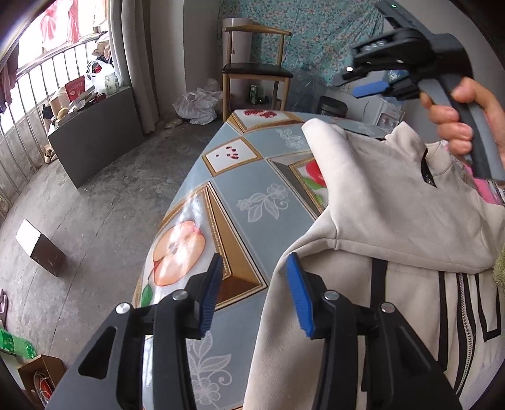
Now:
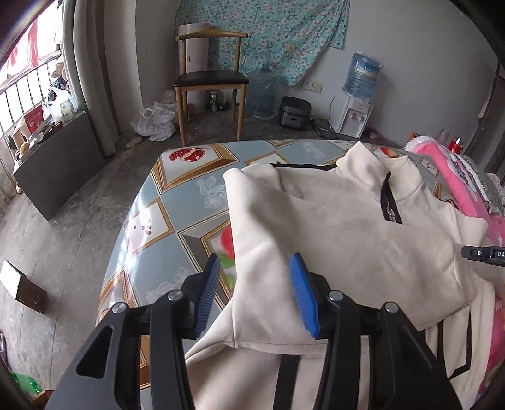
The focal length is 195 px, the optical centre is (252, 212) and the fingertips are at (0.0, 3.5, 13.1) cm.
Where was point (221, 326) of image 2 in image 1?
[322, 225]
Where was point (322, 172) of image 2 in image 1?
[376, 141]
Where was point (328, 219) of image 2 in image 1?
[386, 171]
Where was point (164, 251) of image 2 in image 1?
[255, 171]
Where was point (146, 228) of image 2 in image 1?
[232, 155]
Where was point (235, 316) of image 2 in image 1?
[335, 216]
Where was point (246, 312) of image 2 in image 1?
[345, 213]
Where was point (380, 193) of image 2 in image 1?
[420, 164]
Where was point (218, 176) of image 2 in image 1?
[294, 129]
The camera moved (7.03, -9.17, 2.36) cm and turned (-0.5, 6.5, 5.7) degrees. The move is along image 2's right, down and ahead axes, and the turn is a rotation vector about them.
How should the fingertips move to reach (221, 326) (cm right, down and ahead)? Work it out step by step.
In image 1: (322, 225)
Lens distortion: too large to triangulate
Depth by eye ~ 13.6 cm
Right of the camera ~ -2.5 cm
Down from the camera ~ 9.3 cm
From the fingertips = (right, down, depth) - fingertips = (-2.5, 9.3, 13.6) - (0.0, 3.5, 13.1) = (-2.5, 5.8, 0.5) cm
Would the fingertips close on that exact spot? no
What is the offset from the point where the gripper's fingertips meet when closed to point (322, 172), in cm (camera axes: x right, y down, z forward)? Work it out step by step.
In image 1: (376, 141)
Lens distortion: too large to triangulate
Depth by eye ~ 28.2 cm
Right of the camera ~ 10.9 cm
Down from the camera ~ -6.1 cm
From the fingertips = (right, down, depth) - fingertips = (10.9, -6.1, 28.2) - (0.0, 3.5, 13.1) = (10.9, -9.6, 15.1) cm
Would the fingertips close on that exact spot? no
